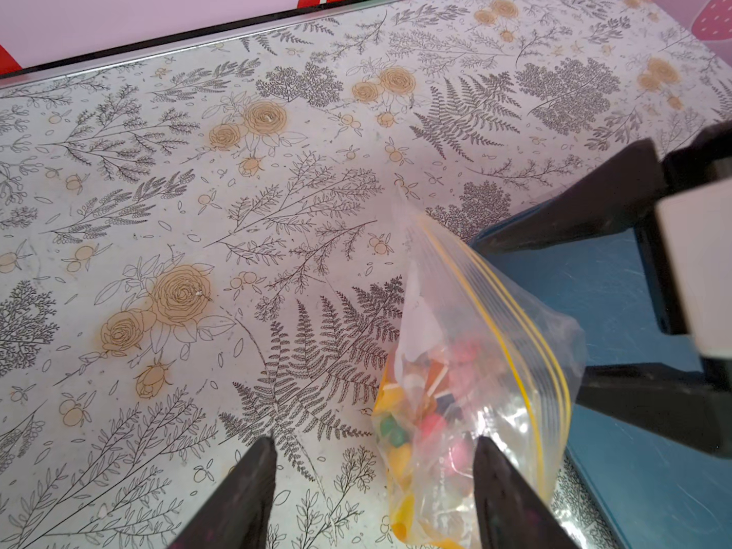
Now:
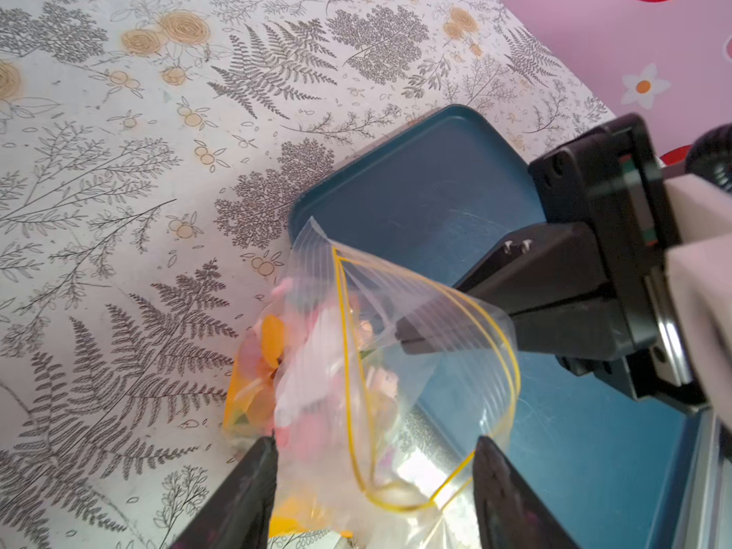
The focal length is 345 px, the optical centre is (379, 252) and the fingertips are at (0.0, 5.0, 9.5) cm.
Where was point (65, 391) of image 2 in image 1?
[288, 356]
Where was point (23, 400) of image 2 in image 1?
[263, 354]
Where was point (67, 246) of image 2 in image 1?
[301, 245]
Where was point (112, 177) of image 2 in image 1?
[334, 196]
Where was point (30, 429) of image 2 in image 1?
[264, 377]
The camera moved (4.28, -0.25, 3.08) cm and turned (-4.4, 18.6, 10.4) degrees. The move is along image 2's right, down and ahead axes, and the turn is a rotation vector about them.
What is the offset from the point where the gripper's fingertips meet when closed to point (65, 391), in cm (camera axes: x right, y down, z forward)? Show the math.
Same point in image 1: (288, 356)
Lens distortion: small
With the camera's turn undone = (288, 356) rotated by (4.4, -18.6, -10.4) degrees = (179, 368)
Shift in x = 179 − 65 = 114 px
Pixels from centre = 179 − 379 = -200 px
Depth = (focal length × move right − pixels from centre × move ahead) / shift = (345 × 4.28 − (-200) × 3.08) / 114 = (1476.6 − (-616)) / 114 = 2092.6 / 114 = 18.4 cm
Right of the camera ≈ -16.8 cm
Down from the camera ≈ 6.9 cm
Offset = (right, down, depth) − fingertips = (-16.8, 6.9, 18.4) − (0.0, 5.0, 9.5) = (-16.8, 1.9, 8.9) cm
Between the fingers? no
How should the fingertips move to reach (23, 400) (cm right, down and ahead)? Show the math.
Same point in image 1: (263, 354)
Lens distortion: small
With the camera's turn undone = (263, 354) rotated by (4.4, -18.6, -10.4) degrees = (146, 374)
Shift in x = 146 − 23 = 123 px
Pixels from centre = 146 − 379 = -233 px
Depth = (focal length × move right − pixels from centre × move ahead) / shift = (345 × 4.28 − (-233) × 3.08) / 123 = (1476.6 − (-717.64)) / 123 = 2194.24 / 123 = 17.8 cm
Right of the camera ≈ -18.4 cm
Down from the camera ≈ 7.2 cm
Offset = (right, down, depth) − fingertips = (-18.4, 7.2, 17.8) − (0.0, 5.0, 9.5) = (-18.4, 2.2, 8.3) cm
Between the fingers? no
